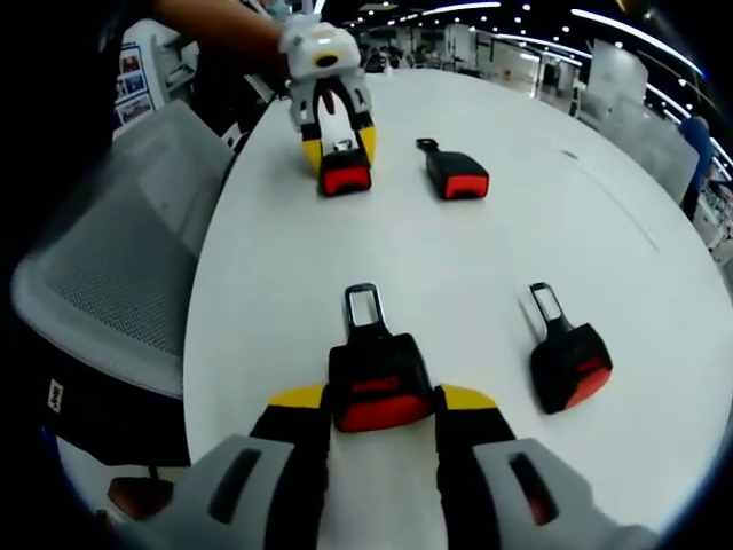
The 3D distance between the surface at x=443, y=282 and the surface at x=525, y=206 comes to 143 millimetres.
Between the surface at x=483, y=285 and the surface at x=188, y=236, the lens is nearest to the surface at x=483, y=285.
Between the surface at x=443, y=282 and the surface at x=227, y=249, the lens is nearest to the surface at x=443, y=282.
